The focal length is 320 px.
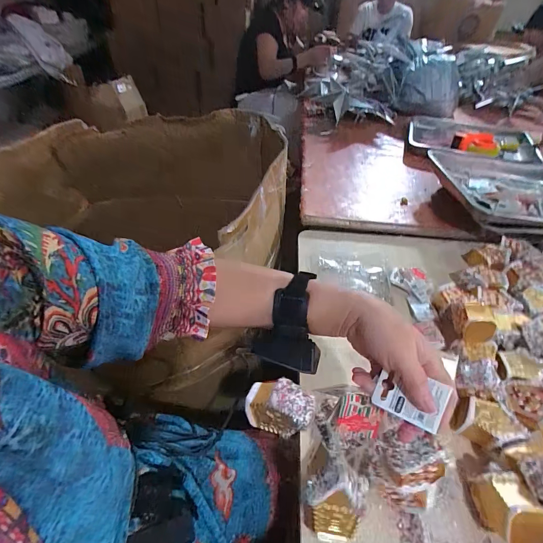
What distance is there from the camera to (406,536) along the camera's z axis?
1.313ft

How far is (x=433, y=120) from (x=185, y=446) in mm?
1432

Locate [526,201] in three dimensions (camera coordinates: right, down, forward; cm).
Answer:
(62.7, -17.2, 79.0)

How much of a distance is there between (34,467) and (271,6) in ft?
8.840

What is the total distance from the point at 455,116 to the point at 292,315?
1.488 meters

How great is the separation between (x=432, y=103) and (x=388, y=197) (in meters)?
0.730

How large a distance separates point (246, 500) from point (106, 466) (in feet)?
1.118

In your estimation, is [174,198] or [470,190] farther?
[174,198]

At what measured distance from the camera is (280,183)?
2.625 feet

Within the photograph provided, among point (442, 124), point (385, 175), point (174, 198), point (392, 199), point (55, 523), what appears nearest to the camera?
point (55, 523)

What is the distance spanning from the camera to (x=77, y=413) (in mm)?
219

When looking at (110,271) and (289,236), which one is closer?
(110,271)

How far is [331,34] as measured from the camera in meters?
1.914

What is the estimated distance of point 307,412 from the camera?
1.314ft

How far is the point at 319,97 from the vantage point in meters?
1.380

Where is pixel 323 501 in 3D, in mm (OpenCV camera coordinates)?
(59, 262, 366)

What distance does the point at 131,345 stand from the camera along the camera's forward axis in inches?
11.46

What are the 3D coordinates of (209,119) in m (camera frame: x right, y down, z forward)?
(-0.181, -0.442, 0.936)

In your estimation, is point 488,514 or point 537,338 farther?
point 537,338

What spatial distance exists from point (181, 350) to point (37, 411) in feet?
1.248

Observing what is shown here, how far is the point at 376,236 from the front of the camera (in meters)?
0.811

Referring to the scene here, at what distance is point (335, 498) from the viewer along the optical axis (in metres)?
0.366

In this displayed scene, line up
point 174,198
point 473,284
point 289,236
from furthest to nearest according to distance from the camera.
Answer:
point 174,198 > point 289,236 > point 473,284
